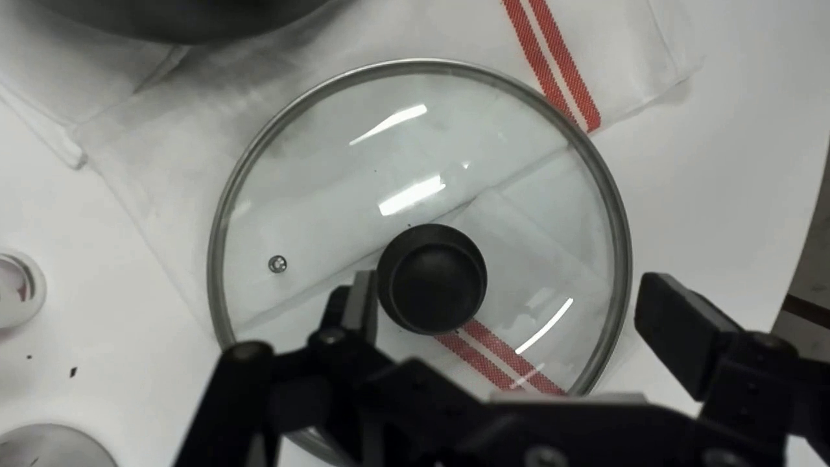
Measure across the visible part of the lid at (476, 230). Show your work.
Actual span ≈ 25.3 cm
Edge pixels: (228, 182), (630, 261)
Apparent span = √((630 − 228)² + (261 − 182)²) = 410 px
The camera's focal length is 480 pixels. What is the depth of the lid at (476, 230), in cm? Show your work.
Depth = focal length × actual span / apparent span = 480 × 25.3 / 410 = 29.6 cm
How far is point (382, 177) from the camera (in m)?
0.291
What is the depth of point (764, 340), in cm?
11.6
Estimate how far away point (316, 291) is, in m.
0.293
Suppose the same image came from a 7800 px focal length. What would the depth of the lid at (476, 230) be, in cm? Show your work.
Depth = focal length × actual span / apparent span = 7800 × 25.3 / 410 = 481.3 cm
